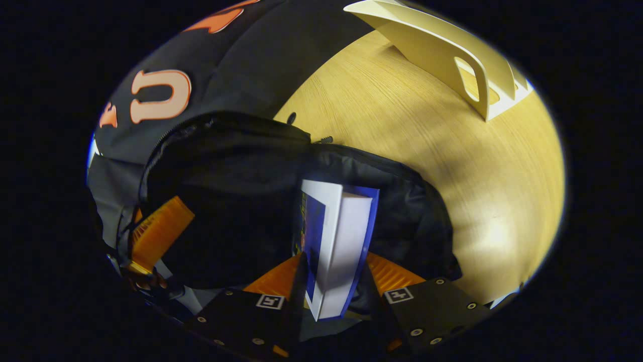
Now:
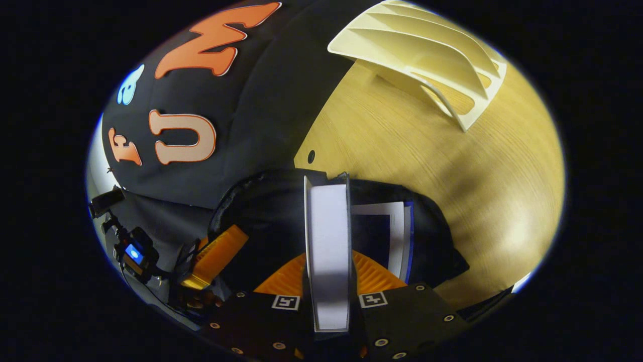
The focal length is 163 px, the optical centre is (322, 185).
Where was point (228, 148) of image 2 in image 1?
[202, 105]
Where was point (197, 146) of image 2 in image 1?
[169, 101]
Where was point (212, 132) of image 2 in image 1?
[187, 87]
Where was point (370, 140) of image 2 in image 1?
[366, 107]
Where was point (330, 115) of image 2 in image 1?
[322, 78]
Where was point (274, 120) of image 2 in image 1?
[258, 77]
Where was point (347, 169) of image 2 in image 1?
[332, 134]
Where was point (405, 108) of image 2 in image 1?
[416, 81]
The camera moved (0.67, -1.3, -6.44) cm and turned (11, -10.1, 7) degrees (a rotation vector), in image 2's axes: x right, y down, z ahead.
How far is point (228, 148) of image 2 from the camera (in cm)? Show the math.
In image 1: (202, 105)
Lens distortion: too large to triangulate
Depth ≈ 57.1 cm
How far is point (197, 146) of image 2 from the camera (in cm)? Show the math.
In image 1: (169, 101)
Lens distortion: too large to triangulate
Depth ≈ 48.0 cm
